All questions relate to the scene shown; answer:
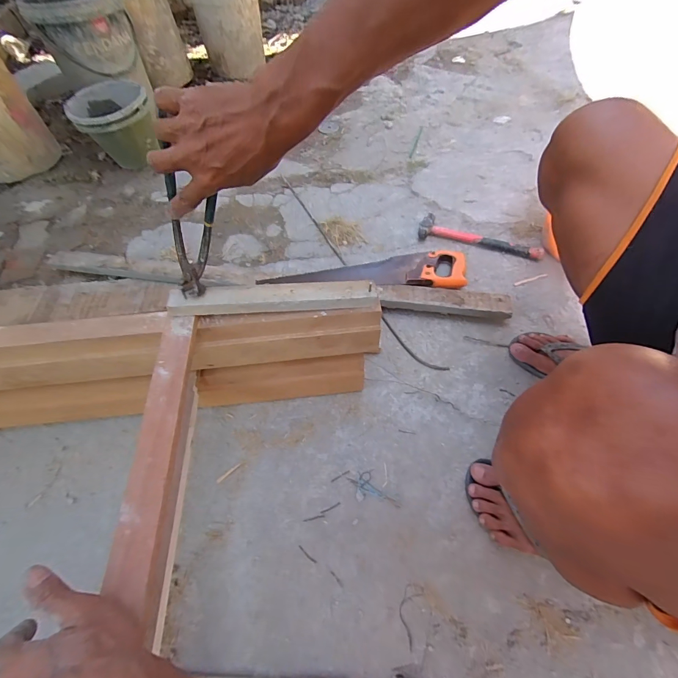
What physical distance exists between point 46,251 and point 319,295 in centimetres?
88.6

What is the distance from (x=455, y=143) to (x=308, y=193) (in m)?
0.570

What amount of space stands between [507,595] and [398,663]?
18.0 centimetres

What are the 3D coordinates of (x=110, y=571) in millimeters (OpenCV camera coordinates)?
(-215, 219, 322)

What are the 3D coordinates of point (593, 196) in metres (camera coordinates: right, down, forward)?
(0.313, -0.175, 0.421)

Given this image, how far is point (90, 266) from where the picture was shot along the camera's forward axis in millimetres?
842

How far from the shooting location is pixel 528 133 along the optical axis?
1183mm

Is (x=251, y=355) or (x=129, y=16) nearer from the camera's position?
(x=251, y=355)

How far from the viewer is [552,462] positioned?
0.203m

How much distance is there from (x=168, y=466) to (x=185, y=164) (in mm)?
320

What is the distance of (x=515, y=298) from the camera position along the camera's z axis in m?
0.795

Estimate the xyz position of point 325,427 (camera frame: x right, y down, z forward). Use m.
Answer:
(-0.026, 0.169, 0.649)

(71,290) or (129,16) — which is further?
(129,16)

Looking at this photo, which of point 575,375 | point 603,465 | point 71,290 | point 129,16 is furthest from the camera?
point 129,16

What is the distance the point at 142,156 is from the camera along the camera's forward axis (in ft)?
3.759

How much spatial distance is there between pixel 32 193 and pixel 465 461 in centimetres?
143.2

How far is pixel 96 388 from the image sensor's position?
580 mm

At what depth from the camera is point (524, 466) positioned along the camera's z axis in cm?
22.3

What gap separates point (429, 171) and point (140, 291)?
0.903m

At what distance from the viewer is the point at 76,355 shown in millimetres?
503

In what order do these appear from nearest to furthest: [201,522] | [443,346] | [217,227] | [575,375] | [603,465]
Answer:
[603,465]
[575,375]
[201,522]
[443,346]
[217,227]

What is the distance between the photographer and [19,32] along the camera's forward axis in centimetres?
158.1

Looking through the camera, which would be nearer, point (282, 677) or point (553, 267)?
point (282, 677)
